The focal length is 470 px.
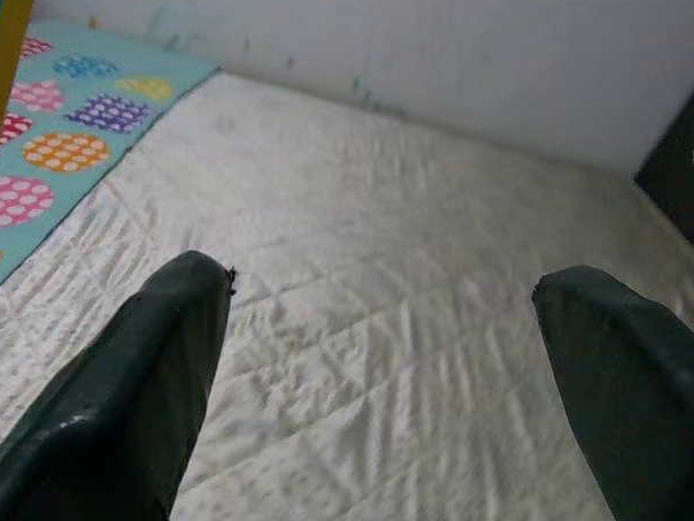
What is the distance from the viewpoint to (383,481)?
0.485 m

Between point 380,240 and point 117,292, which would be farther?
point 380,240

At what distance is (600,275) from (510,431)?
1.797ft

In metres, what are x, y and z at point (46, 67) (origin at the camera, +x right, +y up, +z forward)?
(-0.633, 0.407, 0.987)

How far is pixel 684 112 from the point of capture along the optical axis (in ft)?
3.929

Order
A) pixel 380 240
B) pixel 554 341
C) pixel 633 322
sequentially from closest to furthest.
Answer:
pixel 633 322
pixel 554 341
pixel 380 240

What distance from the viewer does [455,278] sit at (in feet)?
2.574

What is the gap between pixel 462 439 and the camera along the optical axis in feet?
1.795

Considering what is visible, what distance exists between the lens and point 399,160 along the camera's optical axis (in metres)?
1.075

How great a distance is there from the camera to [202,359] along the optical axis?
84mm

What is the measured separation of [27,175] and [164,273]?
2.642 ft

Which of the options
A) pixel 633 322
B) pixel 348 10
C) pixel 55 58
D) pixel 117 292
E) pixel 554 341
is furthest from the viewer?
pixel 348 10

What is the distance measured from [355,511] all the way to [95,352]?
1.500 ft

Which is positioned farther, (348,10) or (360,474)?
(348,10)

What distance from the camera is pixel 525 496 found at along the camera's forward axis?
51.3cm

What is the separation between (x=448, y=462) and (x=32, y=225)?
2.049 feet

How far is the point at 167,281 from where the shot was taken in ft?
0.261

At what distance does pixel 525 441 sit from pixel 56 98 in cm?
100.4

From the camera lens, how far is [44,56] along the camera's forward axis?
101.9cm

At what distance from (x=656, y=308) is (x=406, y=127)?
4.014 ft

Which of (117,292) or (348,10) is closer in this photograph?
(117,292)

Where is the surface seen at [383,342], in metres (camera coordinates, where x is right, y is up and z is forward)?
(0.048, -0.110, 0.633)

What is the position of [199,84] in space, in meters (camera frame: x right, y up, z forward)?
(-0.353, 0.420, 1.120)
